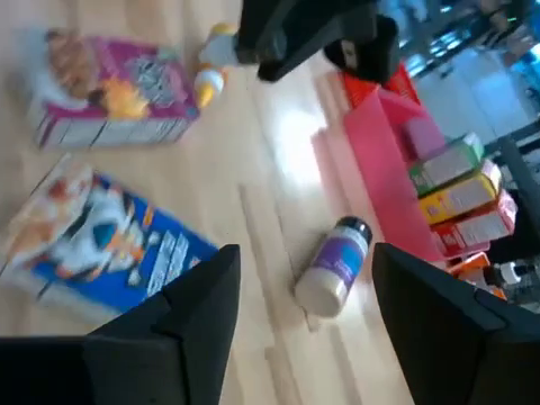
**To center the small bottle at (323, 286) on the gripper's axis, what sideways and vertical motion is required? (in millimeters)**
right by 27 mm, then down by 131 mm

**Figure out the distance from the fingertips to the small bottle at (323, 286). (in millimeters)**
around 228 mm

